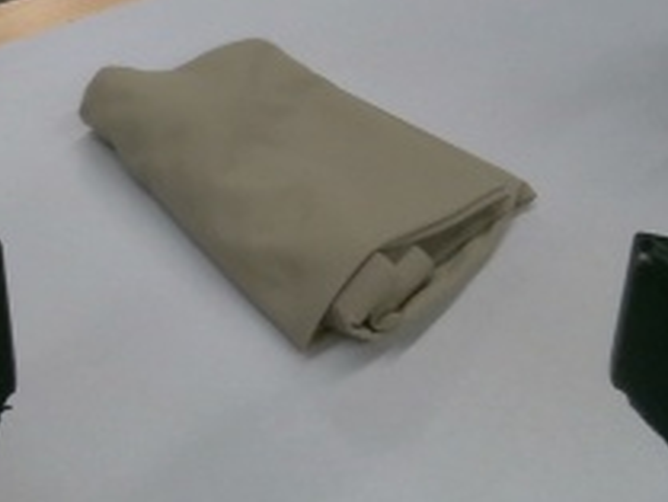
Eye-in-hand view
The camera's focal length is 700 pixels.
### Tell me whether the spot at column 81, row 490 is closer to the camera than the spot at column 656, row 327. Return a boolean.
false

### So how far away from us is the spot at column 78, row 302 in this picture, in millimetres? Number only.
281

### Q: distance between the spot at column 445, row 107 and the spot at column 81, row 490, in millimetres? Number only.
286

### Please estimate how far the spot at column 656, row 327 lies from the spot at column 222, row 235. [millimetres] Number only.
216

